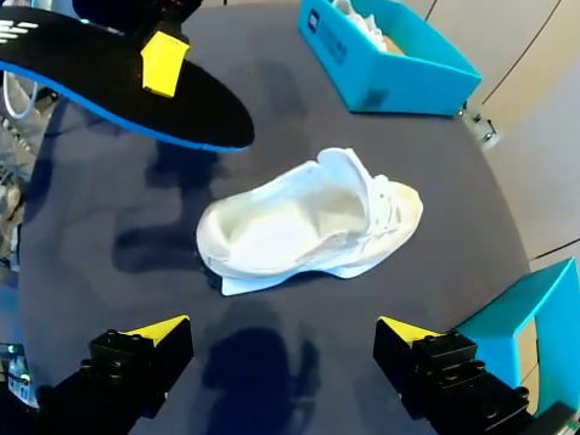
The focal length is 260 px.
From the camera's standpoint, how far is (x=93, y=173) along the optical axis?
0.326 metres

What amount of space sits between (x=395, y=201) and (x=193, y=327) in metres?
0.285

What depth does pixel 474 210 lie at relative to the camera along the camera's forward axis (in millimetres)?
400

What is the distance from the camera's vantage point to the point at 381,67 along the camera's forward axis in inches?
13.39

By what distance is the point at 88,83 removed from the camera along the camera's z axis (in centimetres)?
8.2

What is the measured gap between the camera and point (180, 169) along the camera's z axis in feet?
1.139

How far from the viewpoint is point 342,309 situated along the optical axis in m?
0.302

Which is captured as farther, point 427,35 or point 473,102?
point 473,102

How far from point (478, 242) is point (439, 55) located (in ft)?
1.490

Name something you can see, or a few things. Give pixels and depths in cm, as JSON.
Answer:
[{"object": "insole", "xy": [99, 75], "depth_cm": 8.8}, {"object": "shoe", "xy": [304, 222], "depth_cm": 29.3}]

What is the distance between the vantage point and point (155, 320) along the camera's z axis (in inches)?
10.41

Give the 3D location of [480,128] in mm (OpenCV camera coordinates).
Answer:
(1785, -857, 1801)

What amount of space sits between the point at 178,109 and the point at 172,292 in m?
0.232

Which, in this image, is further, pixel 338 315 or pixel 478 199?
pixel 478 199

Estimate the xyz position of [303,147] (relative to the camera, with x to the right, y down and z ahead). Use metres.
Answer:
(0.021, -0.109, 0.389)

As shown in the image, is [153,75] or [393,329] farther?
[153,75]

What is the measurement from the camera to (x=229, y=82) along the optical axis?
1.423ft

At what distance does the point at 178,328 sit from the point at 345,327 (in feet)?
0.820
